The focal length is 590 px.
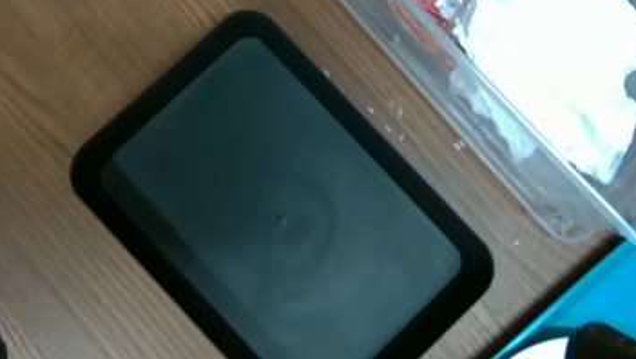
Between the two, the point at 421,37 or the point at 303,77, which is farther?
the point at 303,77

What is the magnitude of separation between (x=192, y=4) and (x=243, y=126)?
10.6cm

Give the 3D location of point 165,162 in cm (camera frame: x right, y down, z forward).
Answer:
(-11.7, -1.3, 44.7)

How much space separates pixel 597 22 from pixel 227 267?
1.117 feet

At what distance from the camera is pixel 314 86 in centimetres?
46.0

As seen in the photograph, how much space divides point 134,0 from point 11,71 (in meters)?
0.110

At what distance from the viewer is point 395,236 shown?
18.11 inches

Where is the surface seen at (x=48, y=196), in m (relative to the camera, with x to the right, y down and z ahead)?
(-0.205, 0.013, 0.439)

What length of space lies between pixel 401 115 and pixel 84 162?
248mm

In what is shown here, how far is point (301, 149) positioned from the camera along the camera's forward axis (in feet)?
1.499

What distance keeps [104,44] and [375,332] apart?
1.002 feet

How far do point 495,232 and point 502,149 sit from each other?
0.214ft

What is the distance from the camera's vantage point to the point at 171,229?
0.446m

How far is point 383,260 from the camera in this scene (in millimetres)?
458

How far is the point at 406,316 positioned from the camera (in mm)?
458

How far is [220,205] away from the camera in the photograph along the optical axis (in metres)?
0.450

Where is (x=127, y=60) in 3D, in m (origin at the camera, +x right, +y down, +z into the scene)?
(-0.149, -0.093, 0.449)

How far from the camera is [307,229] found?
454mm

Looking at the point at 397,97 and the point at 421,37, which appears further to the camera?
the point at 397,97

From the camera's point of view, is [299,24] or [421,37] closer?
[421,37]

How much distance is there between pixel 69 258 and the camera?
1.440ft
